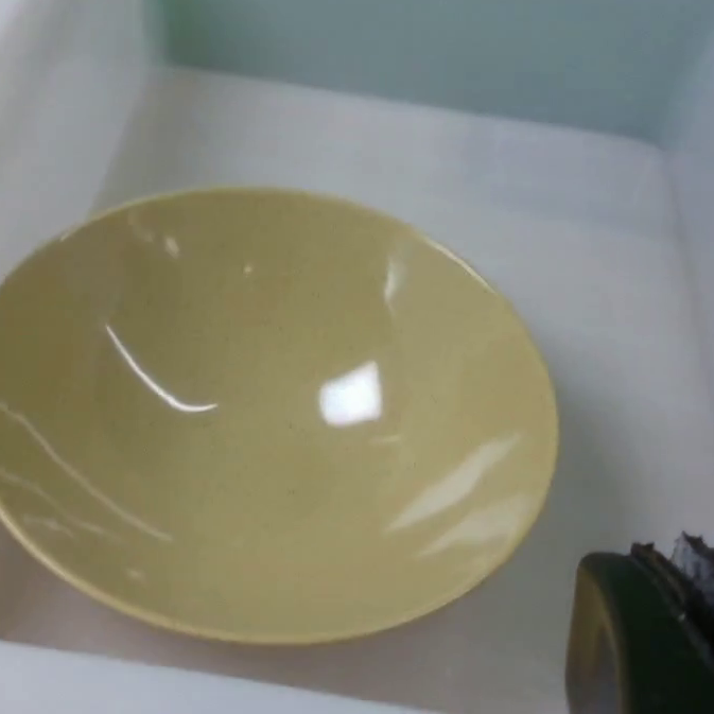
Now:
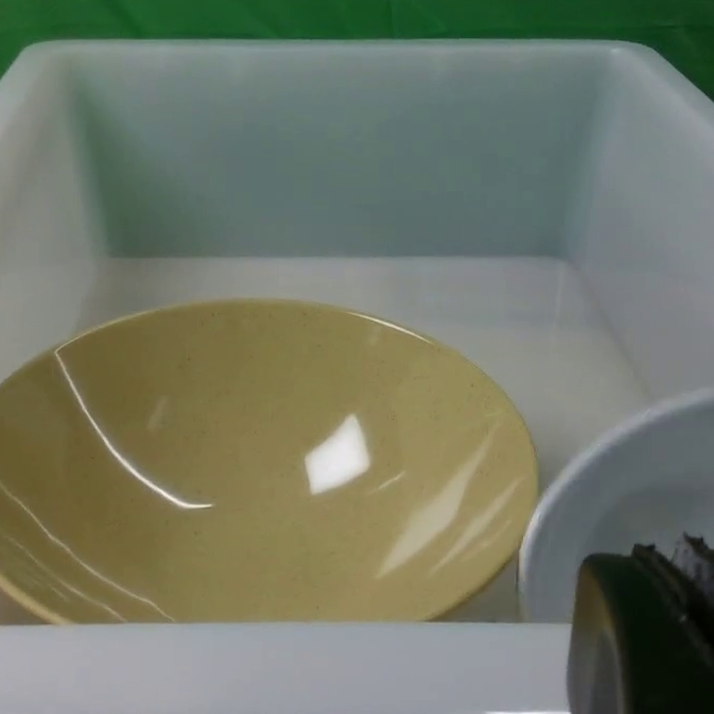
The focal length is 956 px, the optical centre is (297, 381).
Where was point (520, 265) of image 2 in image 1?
[604, 151]
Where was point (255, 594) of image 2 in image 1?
[245, 523]
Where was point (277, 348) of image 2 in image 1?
[314, 258]
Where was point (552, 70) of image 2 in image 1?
out of view
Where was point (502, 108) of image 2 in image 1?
out of view
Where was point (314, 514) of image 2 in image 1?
[320, 442]
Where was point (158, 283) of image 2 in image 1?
[210, 108]
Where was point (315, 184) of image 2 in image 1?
[399, 24]
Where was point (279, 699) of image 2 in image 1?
out of view
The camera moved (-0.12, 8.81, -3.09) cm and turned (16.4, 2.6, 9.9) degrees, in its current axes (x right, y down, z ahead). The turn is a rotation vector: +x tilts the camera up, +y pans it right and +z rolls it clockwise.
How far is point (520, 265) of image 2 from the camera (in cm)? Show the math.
Same point in image 1: (604, 151)
Lens distortion: small
Corrected for the turn = (604, 151) rotated by (-16.4, -2.6, -9.9) degrees = (529, 386)
Shift in y = 386 - 265 = 121 px
Pixels from centre = 386 - 381 = 5 px
Depth = (focal length × move down - pixels from centre × move ahead) / shift = (956 × 8.81 - 5 × (-3.09)) / 121 = (8422.36 - (-15.45)) / 121 = 8437.81 / 121 = 69.7 cm
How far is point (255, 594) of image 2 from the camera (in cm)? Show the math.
Same point in image 1: (245, 523)
Lens distortion: small
Corrected for the turn = (245, 523) rotated by (-16.4, -2.6, -9.9) degrees = (247, 835)
Shift in y = 835 - 594 = 241 px
Pixels from centre = 835 - 381 = 454 px
Depth = (focal length × move down - pixels from centre × move ahead) / shift = (956 × 8.81 - 454 × (-3.09)) / 241 = (8422.36 - (-1402.86)) / 241 = 9825.22 / 241 = 40.8 cm
